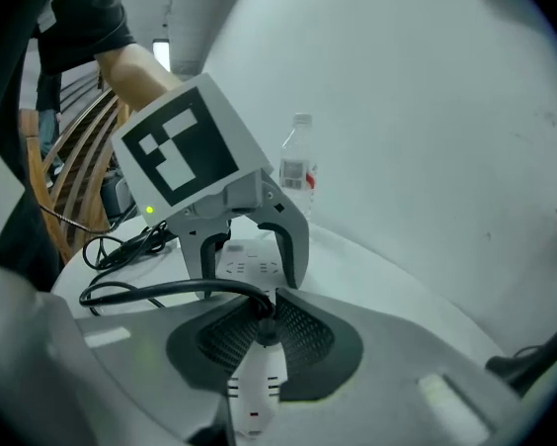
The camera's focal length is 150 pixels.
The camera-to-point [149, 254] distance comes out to 21 cm.
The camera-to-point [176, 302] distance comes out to 15 cm.
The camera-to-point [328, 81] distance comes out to 25 cm.
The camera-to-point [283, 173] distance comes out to 23 cm.
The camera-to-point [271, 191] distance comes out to 12 cm.
